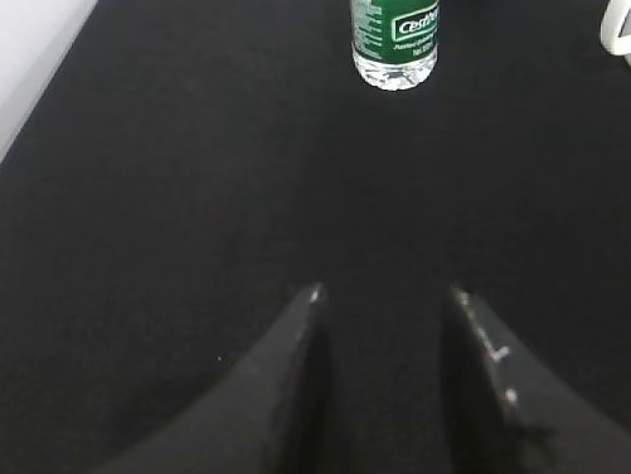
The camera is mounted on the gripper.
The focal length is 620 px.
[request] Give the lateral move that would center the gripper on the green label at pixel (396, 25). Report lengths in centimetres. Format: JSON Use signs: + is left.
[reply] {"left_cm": -1.1}
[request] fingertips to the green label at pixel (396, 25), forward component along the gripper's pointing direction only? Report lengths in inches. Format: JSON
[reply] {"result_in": 11.0}
